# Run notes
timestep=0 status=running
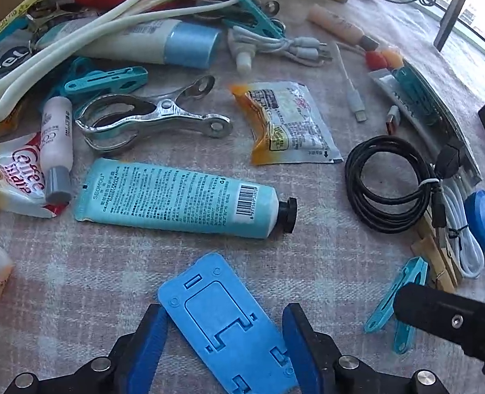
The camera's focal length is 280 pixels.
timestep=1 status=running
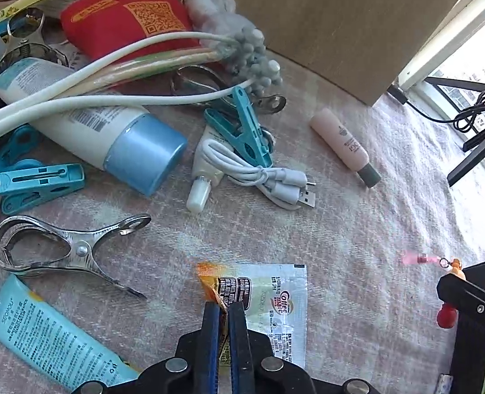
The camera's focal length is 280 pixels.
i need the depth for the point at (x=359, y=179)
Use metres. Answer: 0.228 m
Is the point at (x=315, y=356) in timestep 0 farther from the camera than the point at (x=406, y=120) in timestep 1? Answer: no
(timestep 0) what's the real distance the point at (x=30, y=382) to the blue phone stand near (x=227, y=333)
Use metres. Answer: 0.083 m
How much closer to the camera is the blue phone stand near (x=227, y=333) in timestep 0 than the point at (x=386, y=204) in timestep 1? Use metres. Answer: 0.121 m
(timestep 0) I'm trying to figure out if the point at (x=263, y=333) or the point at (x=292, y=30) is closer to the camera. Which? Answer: the point at (x=263, y=333)
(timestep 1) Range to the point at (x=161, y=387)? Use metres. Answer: 0.059 m
